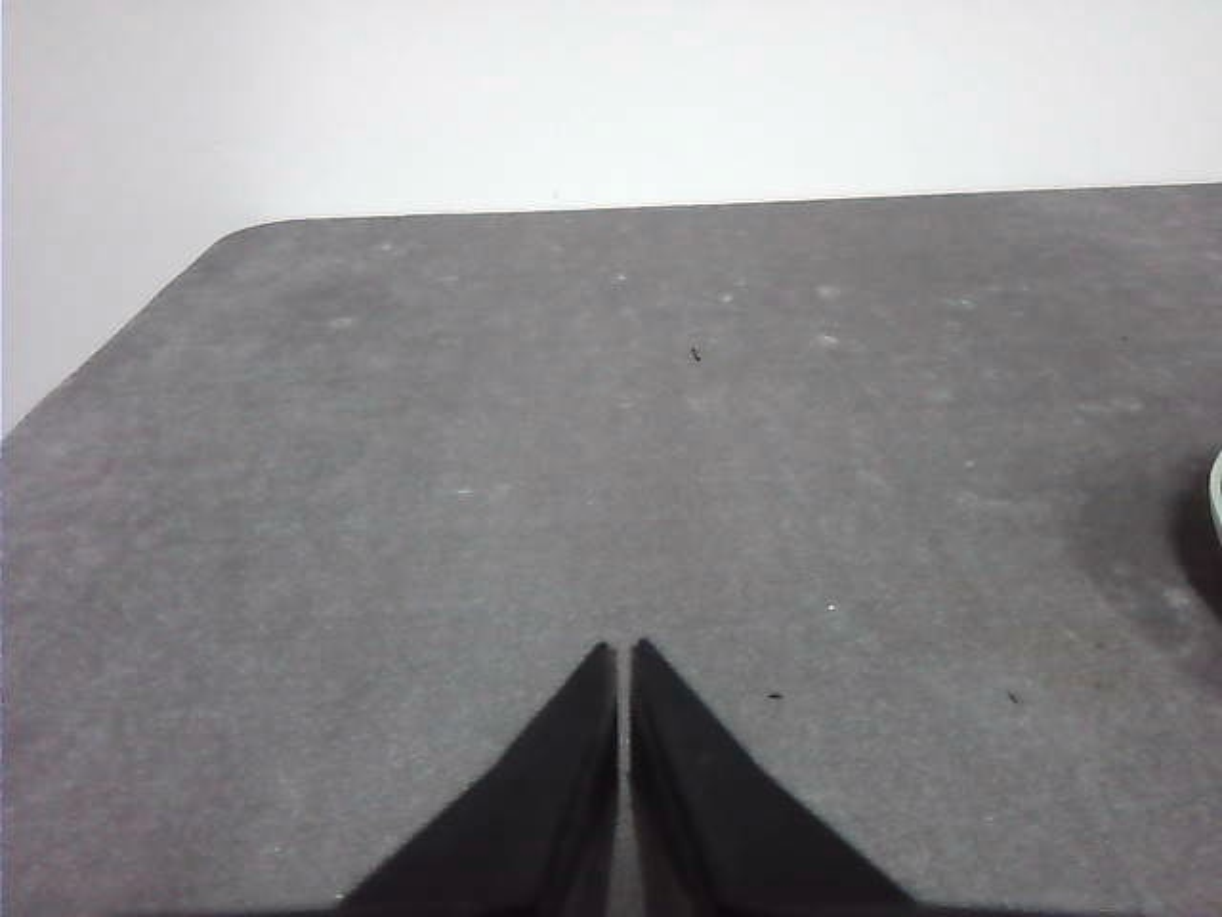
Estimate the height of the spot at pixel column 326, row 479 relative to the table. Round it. ~0 centimeters.
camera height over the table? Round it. ~21 centimeters.
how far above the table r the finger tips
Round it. ~12 centimeters.
